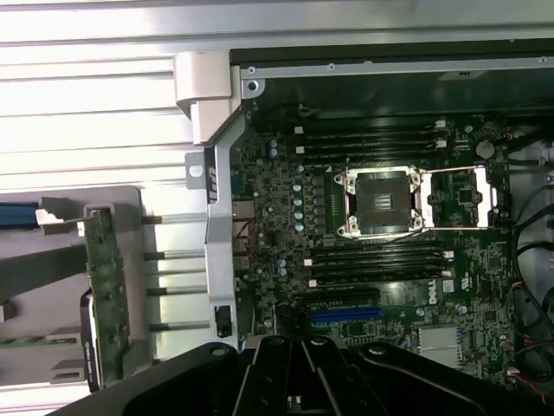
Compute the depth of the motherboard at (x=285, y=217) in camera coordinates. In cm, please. 36 cm.
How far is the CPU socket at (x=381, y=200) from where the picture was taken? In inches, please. I'd estimate 14 in.
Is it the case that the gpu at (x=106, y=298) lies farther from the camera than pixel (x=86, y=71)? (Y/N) N
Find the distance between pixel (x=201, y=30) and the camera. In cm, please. 37 cm from the camera.
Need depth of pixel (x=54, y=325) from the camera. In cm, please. 37 cm from the camera.
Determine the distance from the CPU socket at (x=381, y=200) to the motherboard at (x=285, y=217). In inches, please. 4 in or so.
